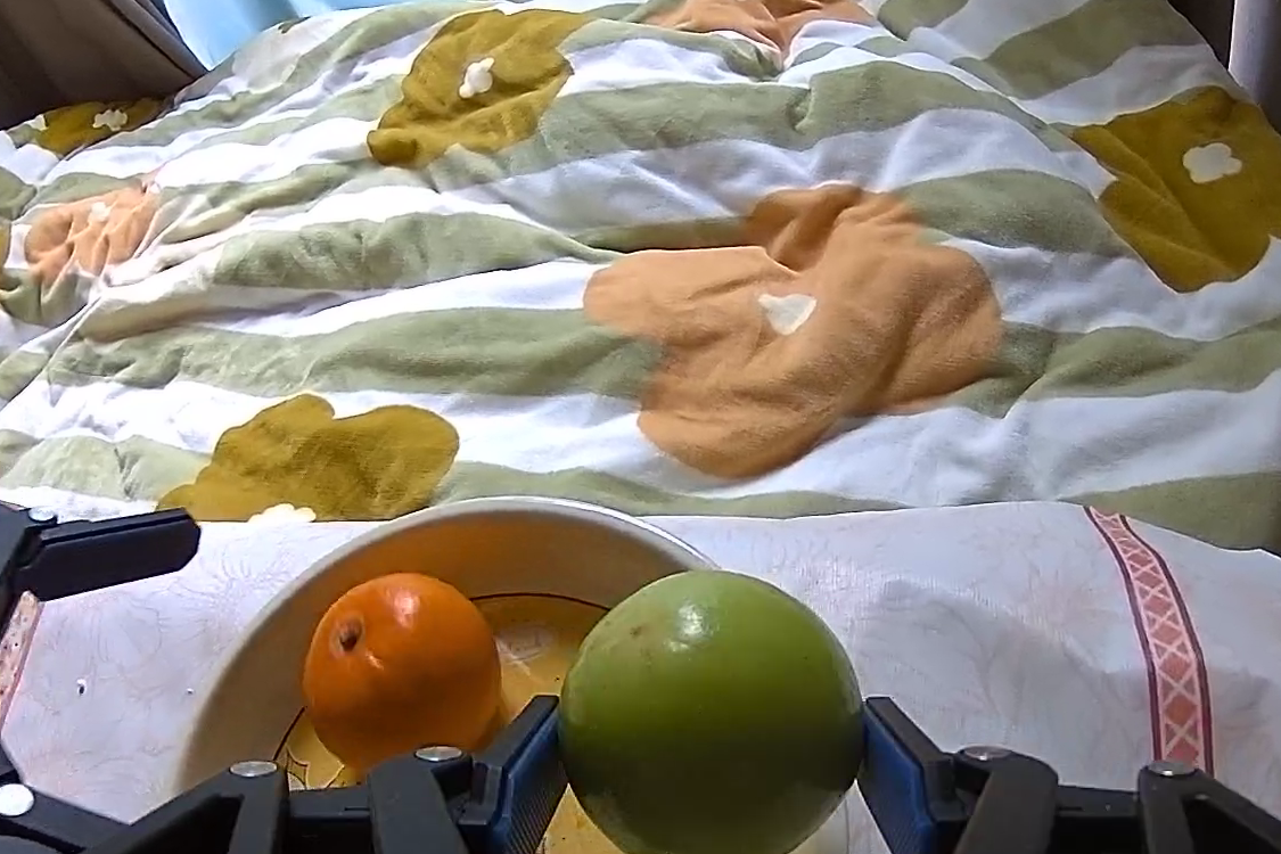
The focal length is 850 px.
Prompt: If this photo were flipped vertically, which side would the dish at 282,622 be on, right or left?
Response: left

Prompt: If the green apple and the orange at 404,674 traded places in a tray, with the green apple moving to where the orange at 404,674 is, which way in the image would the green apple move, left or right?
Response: left

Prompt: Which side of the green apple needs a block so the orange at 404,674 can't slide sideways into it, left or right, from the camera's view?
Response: left

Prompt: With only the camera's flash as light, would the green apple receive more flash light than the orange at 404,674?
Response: yes

